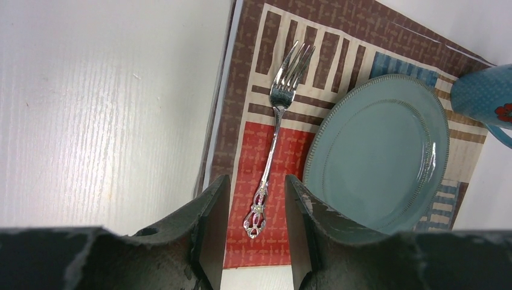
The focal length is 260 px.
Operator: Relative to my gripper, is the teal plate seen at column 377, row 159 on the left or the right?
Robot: right
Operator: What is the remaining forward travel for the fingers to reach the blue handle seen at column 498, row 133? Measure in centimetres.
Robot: 15.0
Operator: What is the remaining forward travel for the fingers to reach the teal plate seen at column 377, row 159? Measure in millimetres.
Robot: 108
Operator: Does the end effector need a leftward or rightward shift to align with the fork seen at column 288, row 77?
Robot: right
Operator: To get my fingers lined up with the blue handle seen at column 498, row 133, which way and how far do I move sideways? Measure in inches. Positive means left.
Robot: -12.7
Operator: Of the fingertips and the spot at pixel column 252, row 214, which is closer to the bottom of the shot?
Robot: the spot at pixel column 252, row 214
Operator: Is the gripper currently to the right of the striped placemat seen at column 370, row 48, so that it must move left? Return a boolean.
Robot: false
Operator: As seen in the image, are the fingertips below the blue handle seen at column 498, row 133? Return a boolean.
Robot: true
